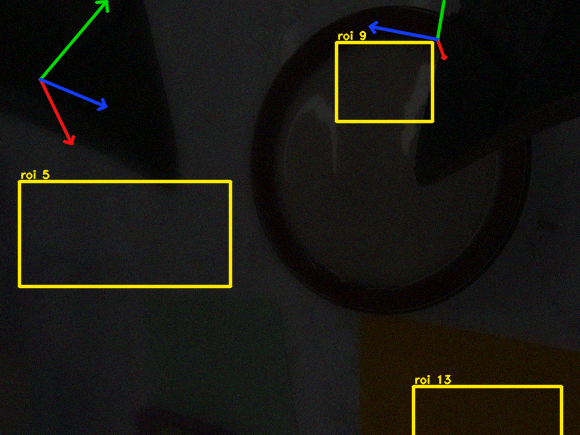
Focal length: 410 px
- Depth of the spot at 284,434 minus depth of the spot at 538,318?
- 133 millimetres.
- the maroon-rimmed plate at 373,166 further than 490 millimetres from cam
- No.
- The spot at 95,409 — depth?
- 603 millimetres.
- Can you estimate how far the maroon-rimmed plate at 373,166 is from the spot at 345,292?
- 95 millimetres.
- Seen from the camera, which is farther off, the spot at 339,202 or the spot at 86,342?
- The spot at 86,342.
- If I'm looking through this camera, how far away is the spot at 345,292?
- 305 millimetres.
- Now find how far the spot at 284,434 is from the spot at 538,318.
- 253 millimetres.
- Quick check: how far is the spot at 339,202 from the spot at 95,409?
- 524 millimetres.
